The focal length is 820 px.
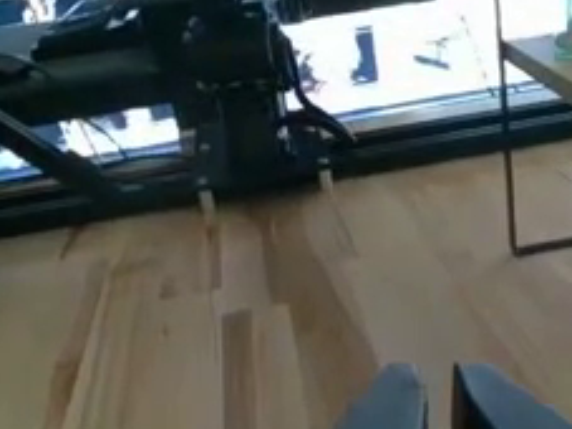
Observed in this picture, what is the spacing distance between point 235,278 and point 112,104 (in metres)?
0.557

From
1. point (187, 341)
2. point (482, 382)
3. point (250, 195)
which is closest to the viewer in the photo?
point (482, 382)

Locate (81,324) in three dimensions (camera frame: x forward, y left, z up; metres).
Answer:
(0.566, 0.136, -0.075)

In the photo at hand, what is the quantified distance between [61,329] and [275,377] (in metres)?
0.175

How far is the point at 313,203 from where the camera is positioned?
714 millimetres

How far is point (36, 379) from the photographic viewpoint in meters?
0.506

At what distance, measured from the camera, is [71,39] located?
3.902ft

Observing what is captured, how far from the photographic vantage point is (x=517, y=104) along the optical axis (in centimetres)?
82.1

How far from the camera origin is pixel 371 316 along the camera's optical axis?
51.0 centimetres

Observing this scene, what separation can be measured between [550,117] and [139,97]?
0.544 meters

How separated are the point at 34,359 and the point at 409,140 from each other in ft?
1.339

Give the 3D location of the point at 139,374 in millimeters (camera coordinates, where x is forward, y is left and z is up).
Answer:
(492, 85, -95)

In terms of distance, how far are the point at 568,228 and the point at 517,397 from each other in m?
0.524

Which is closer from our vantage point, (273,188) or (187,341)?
(187,341)

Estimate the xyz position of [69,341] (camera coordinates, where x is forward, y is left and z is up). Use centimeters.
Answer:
(54.5, 13.9, -8.3)

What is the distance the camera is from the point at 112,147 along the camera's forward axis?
882 millimetres

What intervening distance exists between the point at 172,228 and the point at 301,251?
0.139m

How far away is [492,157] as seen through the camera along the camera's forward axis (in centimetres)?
74.5

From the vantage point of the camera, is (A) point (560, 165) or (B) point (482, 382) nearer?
(B) point (482, 382)

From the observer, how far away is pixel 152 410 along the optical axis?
45.5 centimetres

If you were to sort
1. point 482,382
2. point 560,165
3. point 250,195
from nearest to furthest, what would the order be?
1. point 482,382
2. point 560,165
3. point 250,195

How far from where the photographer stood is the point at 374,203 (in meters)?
0.690
